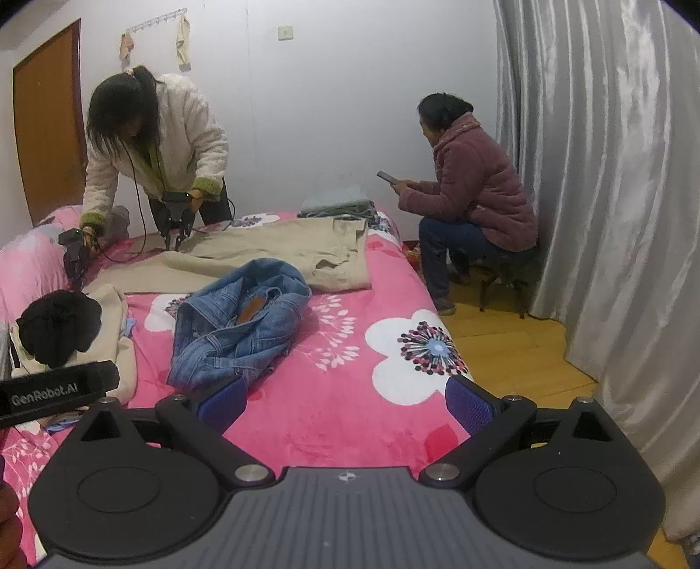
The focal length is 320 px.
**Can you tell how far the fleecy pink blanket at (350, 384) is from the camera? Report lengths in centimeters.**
I'd say 48.4 cm.

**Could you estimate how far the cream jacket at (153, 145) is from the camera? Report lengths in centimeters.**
It's about 83.8 cm away.

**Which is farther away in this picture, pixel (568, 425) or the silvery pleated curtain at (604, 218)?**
My answer is the silvery pleated curtain at (604, 218).

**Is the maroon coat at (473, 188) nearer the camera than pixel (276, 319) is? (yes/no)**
no

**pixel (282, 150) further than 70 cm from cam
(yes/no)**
yes

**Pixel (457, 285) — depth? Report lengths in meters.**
I'd say 1.719 m.

